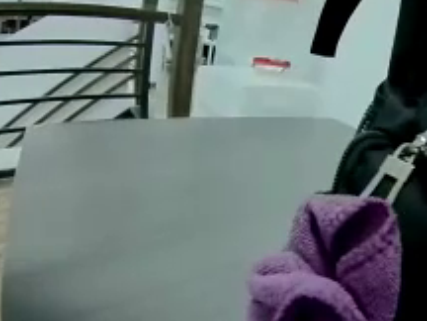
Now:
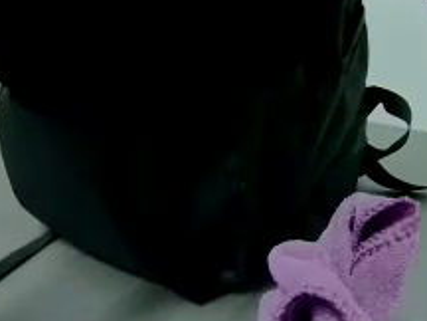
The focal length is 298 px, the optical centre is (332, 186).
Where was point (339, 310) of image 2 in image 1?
on the gripper
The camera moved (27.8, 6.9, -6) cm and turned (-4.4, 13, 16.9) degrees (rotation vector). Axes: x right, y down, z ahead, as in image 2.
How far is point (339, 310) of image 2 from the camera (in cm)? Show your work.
In image 1: it moves with the camera, so can't triangulate
Estimated depth ≈ 8.7 cm
